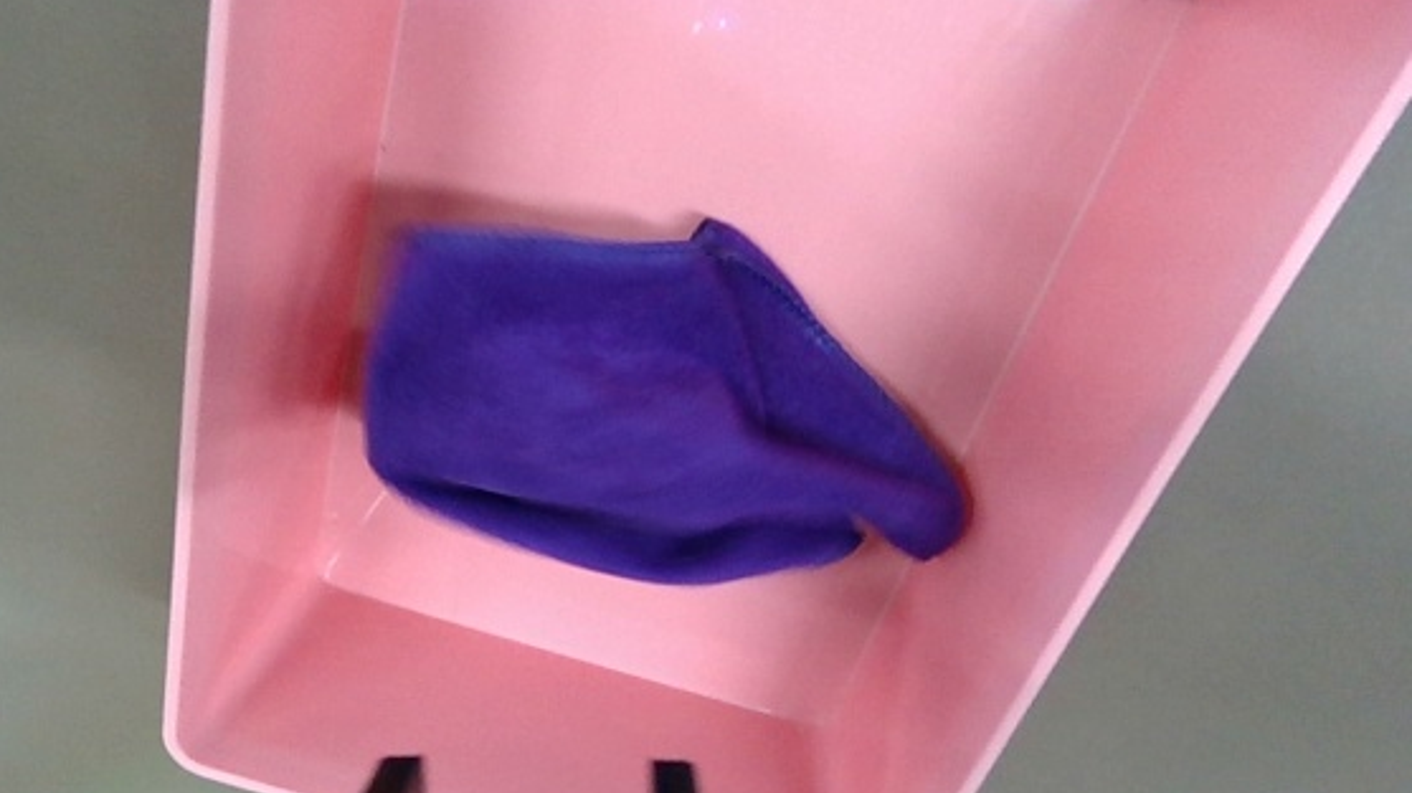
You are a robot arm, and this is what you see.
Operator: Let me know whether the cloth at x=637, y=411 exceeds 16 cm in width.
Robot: Nope
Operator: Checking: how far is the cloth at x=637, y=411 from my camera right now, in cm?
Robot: Approximately 31.5 cm
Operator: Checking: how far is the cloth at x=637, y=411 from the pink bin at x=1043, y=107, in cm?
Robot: Approximately 15.3 cm
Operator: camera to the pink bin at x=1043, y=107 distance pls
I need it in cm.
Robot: Approximately 29.4 cm
